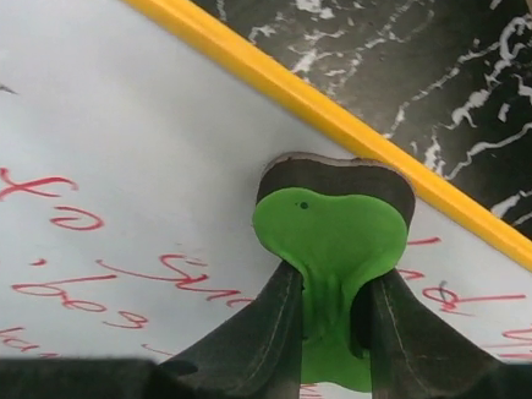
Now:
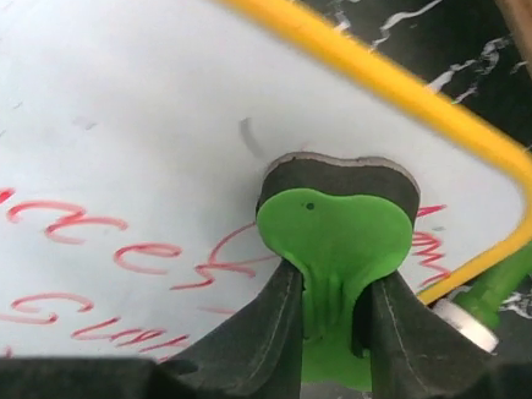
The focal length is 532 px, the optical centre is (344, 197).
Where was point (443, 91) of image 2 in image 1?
[508, 213]
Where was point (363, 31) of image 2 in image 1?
[450, 153]
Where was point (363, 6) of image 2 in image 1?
[455, 133]
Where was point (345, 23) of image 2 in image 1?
[436, 146]
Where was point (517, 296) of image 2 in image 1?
out of view
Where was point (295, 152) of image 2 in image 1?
moved
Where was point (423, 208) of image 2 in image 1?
hidden
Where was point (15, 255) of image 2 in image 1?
hidden
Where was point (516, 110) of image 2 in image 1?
out of view
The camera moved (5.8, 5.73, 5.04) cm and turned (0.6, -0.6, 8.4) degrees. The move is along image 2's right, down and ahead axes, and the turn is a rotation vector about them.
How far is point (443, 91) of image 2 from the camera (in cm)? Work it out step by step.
Match in image 1: (508, 213)
Lens distortion: small
Without the rotation = (508, 213) rotated by (-0.6, 0.6, -8.4) degrees = (515, 194)
Parallax in y = 194 - 91 = 103 px
Pixels from centre = 194 - 197 = -3 px
Depth = (focal length * move down - pixels from centre * move ahead) / parallax = (532 * 5.73 - (-3) * 5.04) / 103 = (3048.36 - (-15.12)) / 103 = 3063.48 / 103 = 29.7 cm
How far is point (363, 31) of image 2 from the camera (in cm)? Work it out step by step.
Match in image 1: (450, 153)
Lens distortion: small
Without the rotation = (450, 153) rotated by (-0.6, 0.6, -8.4) degrees = (449, 143)
Parallax in y = 143 - 31 = 112 px
Pixels from centre = 143 - 197 = -54 px
Depth = (focal length * move down - pixels from centre * move ahead) / parallax = (532 * 5.73 - (-54) * 5.04) / 112 = (3048.36 - (-272.16)) / 112 = 3320.52 / 112 = 29.6 cm
